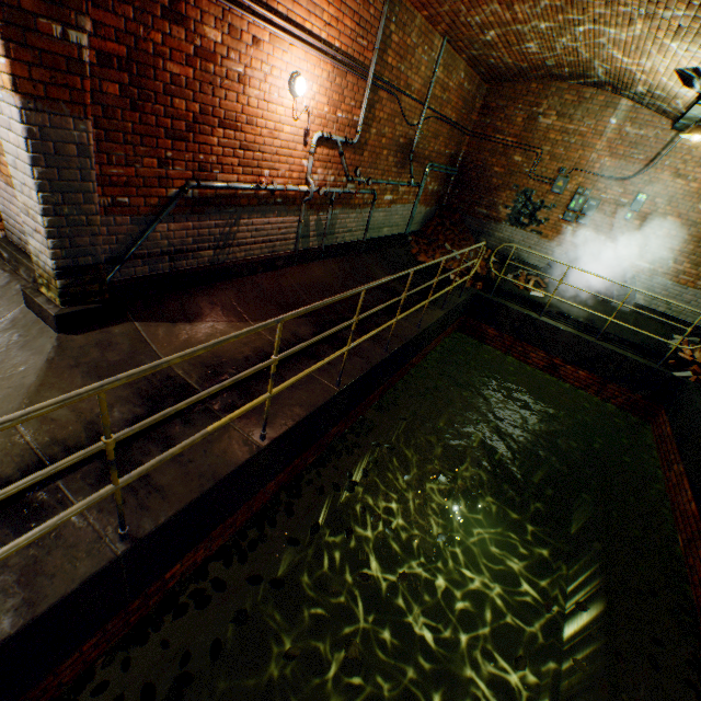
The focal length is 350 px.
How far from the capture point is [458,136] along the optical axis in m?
9.37

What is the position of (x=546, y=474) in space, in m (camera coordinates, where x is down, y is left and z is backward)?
(3.39, -5.33, -9.55)

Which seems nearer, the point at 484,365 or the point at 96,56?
the point at 96,56

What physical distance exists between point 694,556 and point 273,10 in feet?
27.8

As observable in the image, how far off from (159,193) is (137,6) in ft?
4.74

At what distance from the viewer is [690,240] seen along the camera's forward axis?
814 centimetres

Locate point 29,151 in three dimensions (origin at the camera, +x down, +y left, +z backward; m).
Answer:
(-1.46, 2.36, -2.58)

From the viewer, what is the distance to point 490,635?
22.2ft

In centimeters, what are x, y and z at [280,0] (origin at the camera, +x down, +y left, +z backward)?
(-378, 75, -378)

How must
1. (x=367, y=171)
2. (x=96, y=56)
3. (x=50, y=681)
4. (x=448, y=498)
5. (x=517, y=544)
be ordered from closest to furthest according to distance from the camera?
(x=50, y=681) < (x=96, y=56) < (x=367, y=171) < (x=517, y=544) < (x=448, y=498)

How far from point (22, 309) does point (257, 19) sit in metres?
3.79

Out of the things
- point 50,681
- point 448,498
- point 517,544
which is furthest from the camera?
point 448,498

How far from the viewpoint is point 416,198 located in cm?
887

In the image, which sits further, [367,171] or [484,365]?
[484,365]

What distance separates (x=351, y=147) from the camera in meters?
5.91

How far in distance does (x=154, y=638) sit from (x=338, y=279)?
5.42 metres

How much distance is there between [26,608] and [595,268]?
11.5m

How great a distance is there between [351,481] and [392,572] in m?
4.33

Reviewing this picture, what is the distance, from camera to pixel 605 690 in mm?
3322

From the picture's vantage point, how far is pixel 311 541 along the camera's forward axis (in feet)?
22.6

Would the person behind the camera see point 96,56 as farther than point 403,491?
No

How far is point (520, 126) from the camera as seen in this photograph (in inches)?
360

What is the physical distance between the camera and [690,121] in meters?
6.66
